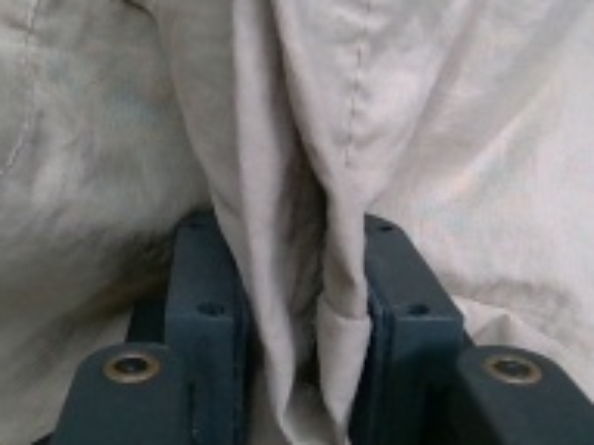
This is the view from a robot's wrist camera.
Estimate the camera's range to the spot at pixel (231, 378). 7.7 cm
From the spot at pixel (477, 278), how far is the spot at pixel (231, 378)? 5.0 cm
How far into the scene is the spot at pixel (122, 4), counting from the camera? 9.7 cm
the depth at the spot at pixel (496, 197)? 11.0 cm
